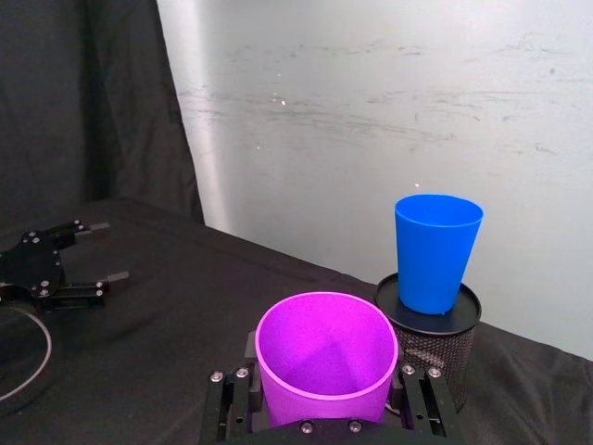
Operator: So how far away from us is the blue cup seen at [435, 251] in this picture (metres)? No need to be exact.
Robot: Close to 0.26 metres.
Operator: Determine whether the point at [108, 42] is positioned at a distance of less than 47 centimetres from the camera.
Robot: no
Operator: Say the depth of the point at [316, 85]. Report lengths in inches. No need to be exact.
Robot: That's 30 inches.
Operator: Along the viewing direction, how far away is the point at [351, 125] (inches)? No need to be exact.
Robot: Roughly 29 inches from the viewpoint.
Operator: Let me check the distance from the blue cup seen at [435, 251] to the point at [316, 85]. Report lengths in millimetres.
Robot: Just about 586 millimetres.
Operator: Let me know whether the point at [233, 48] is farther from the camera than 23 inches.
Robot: yes
